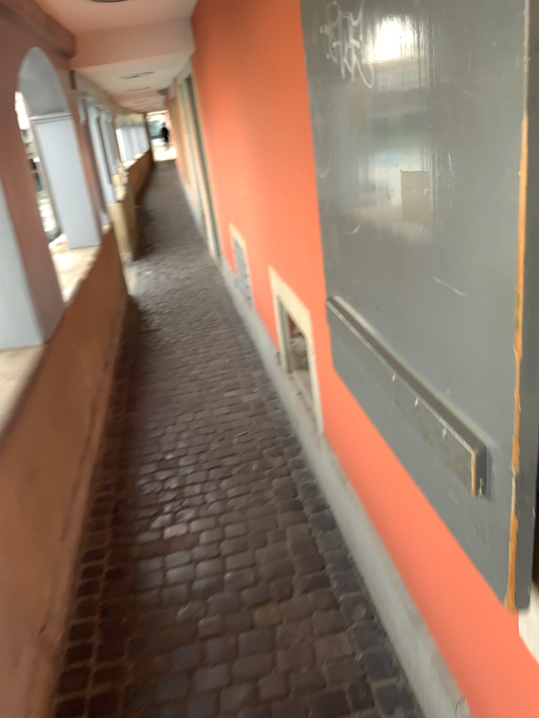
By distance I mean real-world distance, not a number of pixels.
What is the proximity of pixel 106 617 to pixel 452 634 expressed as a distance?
1238mm

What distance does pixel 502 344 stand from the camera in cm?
71

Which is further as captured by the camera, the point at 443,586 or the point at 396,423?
the point at 443,586

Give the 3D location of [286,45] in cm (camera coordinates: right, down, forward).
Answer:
(6, -94, 184)

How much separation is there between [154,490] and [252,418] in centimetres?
72

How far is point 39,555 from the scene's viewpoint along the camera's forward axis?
1826mm

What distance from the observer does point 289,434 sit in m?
2.96

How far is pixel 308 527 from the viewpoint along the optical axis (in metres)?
2.29

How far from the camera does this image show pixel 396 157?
0.90 metres

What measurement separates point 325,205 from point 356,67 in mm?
495

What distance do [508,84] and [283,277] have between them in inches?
83.6

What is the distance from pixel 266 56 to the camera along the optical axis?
2166 mm

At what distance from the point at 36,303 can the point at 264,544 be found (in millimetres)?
1393

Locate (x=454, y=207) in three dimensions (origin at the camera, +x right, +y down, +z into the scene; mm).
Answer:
(230, -177, 744)

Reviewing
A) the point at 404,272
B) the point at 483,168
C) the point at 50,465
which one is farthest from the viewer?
the point at 50,465

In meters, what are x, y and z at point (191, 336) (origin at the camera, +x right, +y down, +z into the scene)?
(-0.58, -0.11, 4.53)

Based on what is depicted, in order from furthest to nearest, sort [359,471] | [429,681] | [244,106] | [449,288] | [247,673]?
[244,106] > [359,471] > [247,673] > [429,681] > [449,288]

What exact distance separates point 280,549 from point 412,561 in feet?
2.52

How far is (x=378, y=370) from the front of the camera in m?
1.12

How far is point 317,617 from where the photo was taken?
1881 mm

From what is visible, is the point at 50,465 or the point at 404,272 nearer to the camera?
the point at 404,272

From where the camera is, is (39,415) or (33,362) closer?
(39,415)

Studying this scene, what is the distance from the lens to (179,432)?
3.17 meters
